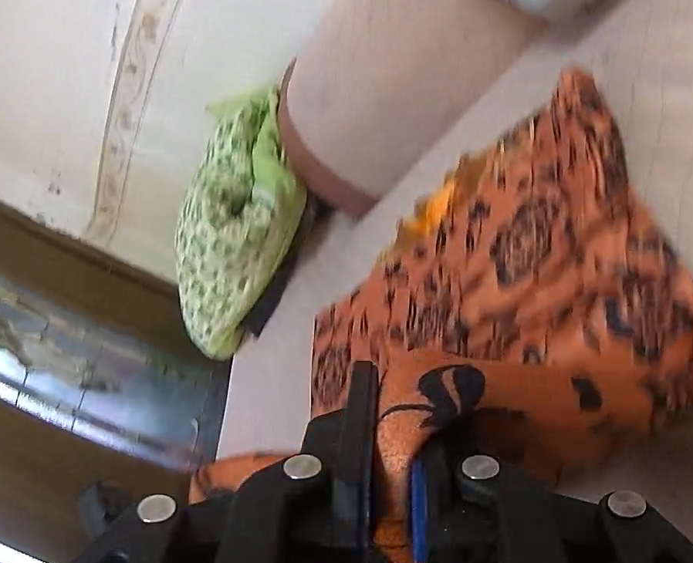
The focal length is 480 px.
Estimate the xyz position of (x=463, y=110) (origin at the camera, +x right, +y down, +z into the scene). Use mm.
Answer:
(162, -239, 617)

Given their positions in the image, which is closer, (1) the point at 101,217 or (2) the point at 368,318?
(2) the point at 368,318

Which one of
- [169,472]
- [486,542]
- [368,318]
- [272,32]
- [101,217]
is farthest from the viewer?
[101,217]

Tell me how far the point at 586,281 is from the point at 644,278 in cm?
3.8

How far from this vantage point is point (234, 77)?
100.8cm

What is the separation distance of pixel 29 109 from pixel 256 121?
848 millimetres

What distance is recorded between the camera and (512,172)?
398 millimetres

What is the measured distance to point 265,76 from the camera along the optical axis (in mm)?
998

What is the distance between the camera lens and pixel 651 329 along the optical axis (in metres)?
0.220

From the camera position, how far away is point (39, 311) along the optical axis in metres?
1.293

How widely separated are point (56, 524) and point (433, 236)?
1.290 m

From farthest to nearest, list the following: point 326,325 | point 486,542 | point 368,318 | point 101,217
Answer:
point 101,217 → point 326,325 → point 368,318 → point 486,542

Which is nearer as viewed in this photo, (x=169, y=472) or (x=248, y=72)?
(x=248, y=72)

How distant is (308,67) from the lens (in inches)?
28.81

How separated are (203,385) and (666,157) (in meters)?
1.468

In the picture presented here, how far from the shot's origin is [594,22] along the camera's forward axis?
14.98 inches

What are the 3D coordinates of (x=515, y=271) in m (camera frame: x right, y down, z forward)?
(0.130, -0.007, 0.348)

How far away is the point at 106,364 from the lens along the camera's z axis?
4.410 feet

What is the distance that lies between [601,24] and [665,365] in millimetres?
356

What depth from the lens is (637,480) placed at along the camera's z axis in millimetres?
208

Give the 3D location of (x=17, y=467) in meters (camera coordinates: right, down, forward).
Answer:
(-0.940, 0.543, 1.028)

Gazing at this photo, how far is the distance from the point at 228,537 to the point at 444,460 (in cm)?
4.4
